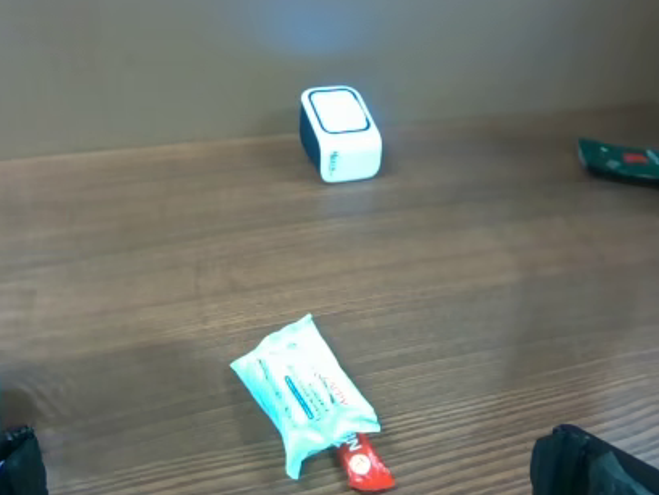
Operator: whats the distance gripper tips -> the packet seen at column 306, row 395
A. 8.7 inches
B. 6.0 inches
C. 12.5 inches
Robot: C
